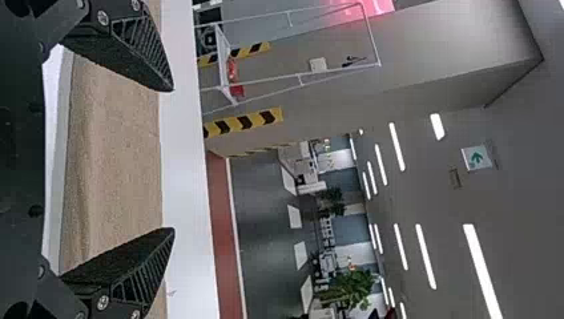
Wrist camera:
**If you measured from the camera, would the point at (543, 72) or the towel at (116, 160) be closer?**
towel at (116, 160)

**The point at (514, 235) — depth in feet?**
9.0

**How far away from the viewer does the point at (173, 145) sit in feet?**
1.8

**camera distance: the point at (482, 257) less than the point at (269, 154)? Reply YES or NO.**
YES

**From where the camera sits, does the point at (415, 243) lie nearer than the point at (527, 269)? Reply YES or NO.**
NO

